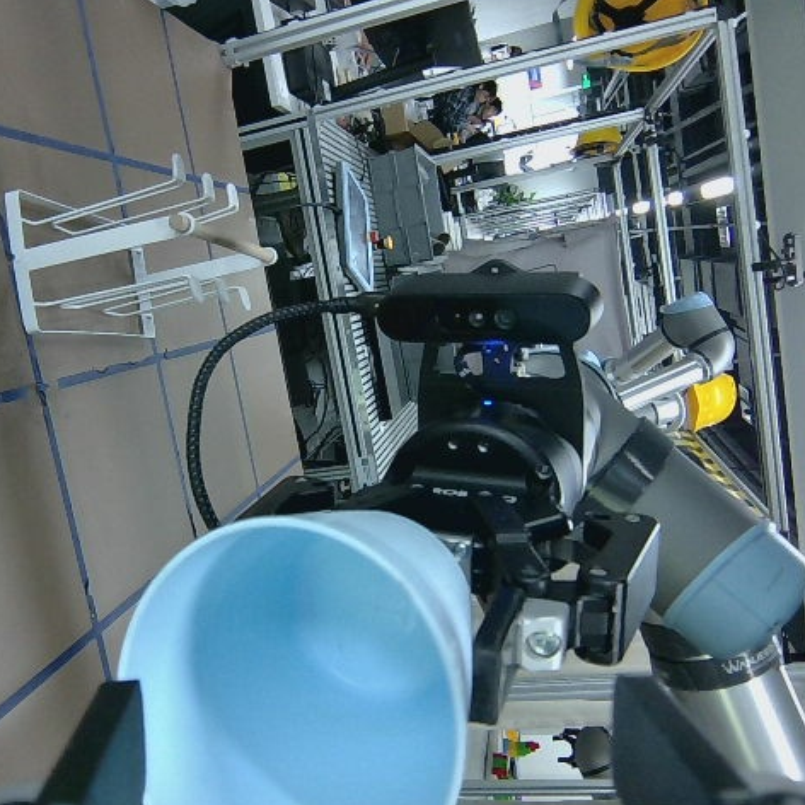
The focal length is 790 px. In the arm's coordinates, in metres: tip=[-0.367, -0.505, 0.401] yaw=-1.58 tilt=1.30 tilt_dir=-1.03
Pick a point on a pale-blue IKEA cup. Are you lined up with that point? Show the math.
Pale-blue IKEA cup: pixel (295, 652)
Going straight down, the gripper lands: left of the image
Offset right in the image ≈ 0.053 m
Offset up in the image ≈ 0.015 m
Image right, in the arm's axes = (cos(yaw), sin(yaw)) = (cos(-1.58), sin(-1.58)) = (-0.009, -1.000)
Image up, in the arm's axes = (-sin(yaw), cos(yaw)) = (1.000, -0.009)
Move = offset right × image right + offset up × image up = 0.053 × (-0.009, -1.000) + 0.015 × (1.000, -0.009) = (0.015, -0.053) m
Target = tip + move = (-0.367, -0.505) + (0.015, -0.053) = (-0.352, -0.558) m
Length of the move = √(0.015² + (-0.053)²) = 0.055 m
Lined up (within 0.02 m)? 0.055 ≥ 0.02, so no
